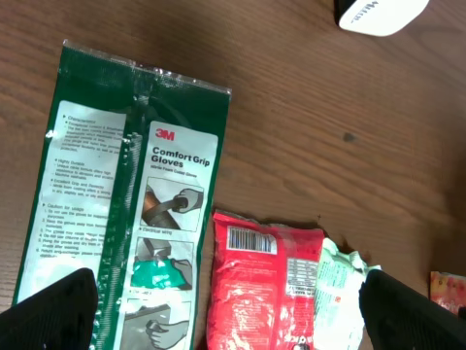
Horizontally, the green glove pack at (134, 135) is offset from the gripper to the left.
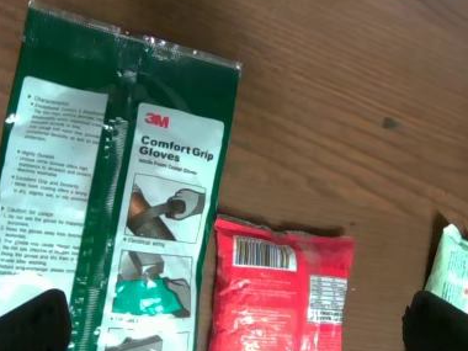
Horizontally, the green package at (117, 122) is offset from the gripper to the left.
